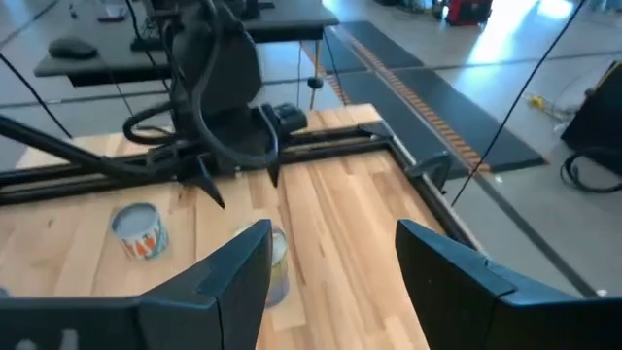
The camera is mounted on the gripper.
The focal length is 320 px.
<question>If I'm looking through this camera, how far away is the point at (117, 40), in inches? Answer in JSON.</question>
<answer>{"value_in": 36.6}</answer>
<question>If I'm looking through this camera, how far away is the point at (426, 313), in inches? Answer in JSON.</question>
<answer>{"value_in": 3.4}</answer>
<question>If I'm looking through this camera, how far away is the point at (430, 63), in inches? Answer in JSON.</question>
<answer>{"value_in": 127.8}</answer>
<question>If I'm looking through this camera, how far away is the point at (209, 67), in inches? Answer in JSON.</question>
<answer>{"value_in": 10.1}</answer>
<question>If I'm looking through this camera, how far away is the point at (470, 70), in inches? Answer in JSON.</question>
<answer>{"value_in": 123.8}</answer>
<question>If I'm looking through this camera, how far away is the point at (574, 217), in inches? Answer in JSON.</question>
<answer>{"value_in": 67.2}</answer>
